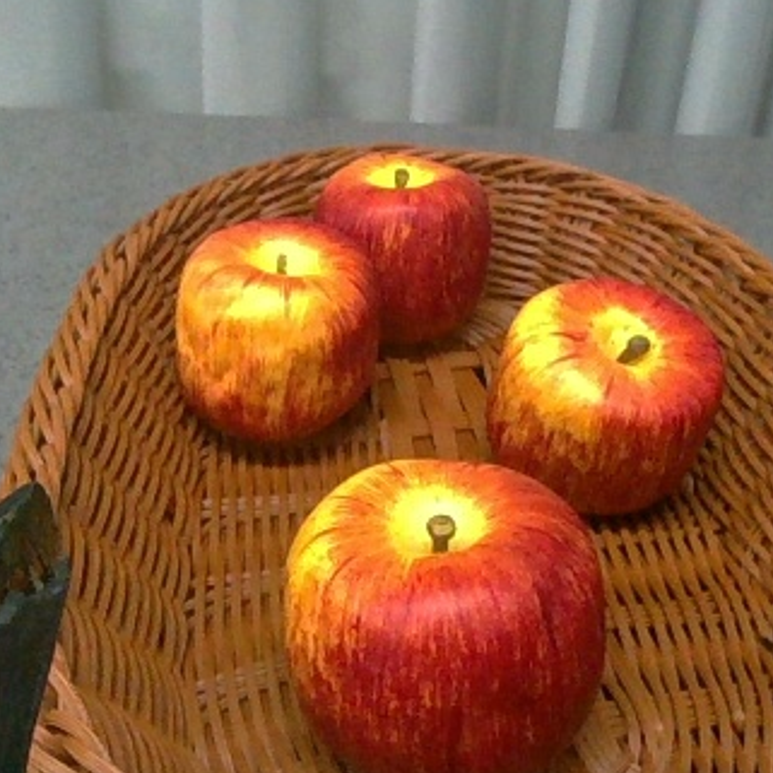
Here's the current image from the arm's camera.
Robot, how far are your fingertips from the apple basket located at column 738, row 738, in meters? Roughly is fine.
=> Around 0.18 m.
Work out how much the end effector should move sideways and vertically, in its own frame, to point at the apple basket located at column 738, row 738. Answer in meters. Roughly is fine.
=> Right: 0.08 m and down: 0.14 m.
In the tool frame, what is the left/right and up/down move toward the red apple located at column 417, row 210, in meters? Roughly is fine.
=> Right: 0.01 m and down: 0.08 m.
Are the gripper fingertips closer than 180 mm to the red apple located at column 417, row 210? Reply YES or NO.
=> NO.
